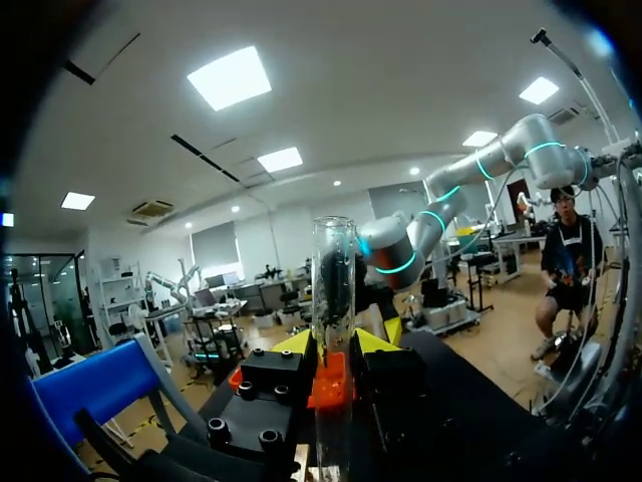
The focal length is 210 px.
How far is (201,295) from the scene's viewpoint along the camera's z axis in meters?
1.907

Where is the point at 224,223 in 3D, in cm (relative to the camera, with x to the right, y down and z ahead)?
(-296.6, -77.5, 531.5)

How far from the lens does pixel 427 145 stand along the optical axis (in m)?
3.281

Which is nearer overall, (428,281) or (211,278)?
(428,281)

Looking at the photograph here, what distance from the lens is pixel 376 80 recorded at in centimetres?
157.0

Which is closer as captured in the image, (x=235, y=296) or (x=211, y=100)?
(x=211, y=100)

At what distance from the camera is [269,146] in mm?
2497

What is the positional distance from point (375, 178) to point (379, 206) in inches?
34.57

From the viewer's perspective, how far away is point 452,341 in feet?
5.570

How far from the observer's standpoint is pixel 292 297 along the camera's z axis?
11.109ft

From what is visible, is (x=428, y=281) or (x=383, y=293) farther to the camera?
(x=428, y=281)

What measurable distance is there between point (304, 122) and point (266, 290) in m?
3.070

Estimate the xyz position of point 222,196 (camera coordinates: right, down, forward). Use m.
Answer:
(-2.138, -1.077, 3.669)

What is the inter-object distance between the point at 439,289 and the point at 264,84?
8.544 ft

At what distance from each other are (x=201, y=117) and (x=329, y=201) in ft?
13.058

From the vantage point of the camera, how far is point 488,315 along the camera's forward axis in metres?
1.928

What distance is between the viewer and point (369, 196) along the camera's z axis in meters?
5.234

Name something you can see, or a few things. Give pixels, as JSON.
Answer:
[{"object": "test tube", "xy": [333, 261]}]
